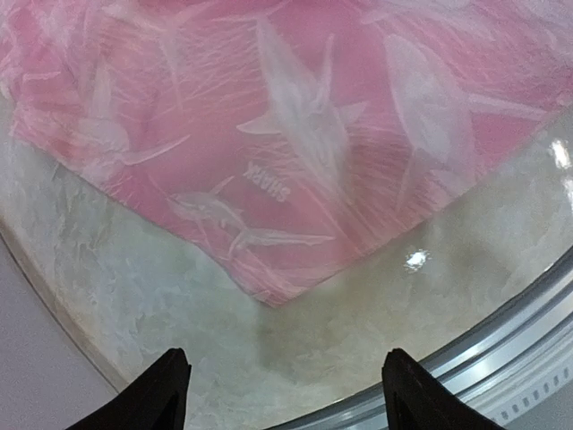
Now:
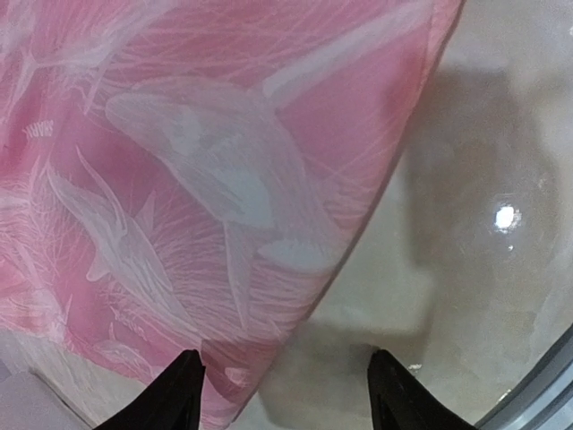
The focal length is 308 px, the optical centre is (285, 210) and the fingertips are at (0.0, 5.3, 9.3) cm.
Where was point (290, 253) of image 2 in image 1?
[449, 180]
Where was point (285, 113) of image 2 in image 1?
[473, 115]
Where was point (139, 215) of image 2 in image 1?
[343, 108]
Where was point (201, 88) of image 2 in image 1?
[446, 74]
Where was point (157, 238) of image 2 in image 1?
[355, 130]
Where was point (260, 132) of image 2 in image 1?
[457, 114]
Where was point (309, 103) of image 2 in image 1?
[485, 119]
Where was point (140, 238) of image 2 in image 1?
[334, 123]
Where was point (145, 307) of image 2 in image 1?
[309, 173]
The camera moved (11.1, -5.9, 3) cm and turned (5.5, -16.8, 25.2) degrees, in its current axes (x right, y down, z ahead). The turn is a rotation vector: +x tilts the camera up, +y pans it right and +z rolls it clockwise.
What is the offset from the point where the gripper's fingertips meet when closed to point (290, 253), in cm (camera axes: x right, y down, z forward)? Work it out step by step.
Same point in image 1: (449, 180)
Lens distortion: too large to triangulate
Estimated depth ~ 9.6 cm
Right of the camera = (x - centre x) * depth / focal length = (290 - 285) * 9.6 / 308 = 0.2 cm
Down from the camera = (y - centre y) * depth / focal length = (253 - 210) * 9.6 / 308 = 1.3 cm
From the fingertips = (right, down, depth) - fingertips = (0.2, 1.3, 9.6) - (0.0, 5.3, 9.3) = (0.2, -4.0, 0.3) cm
Between the fingers? no
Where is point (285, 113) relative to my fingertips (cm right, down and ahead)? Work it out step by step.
Same point in image 1: (473, 115)
Lens distortion: too large to triangulate
Estimated depth ~ 8.5 cm
Right of the camera = (x - centre x) * depth / focal length = (285 - 285) * 8.5 / 308 = 0.0 cm
Down from the camera = (y - centre y) * depth / focal length = (113 - 210) * 8.5 / 308 = -2.7 cm
From the fingertips = (right, down, depth) - fingertips = (0.0, -2.7, 8.5) - (0.0, 5.3, 9.3) = (0.0, -8.0, -0.8) cm
Between the fingers? no
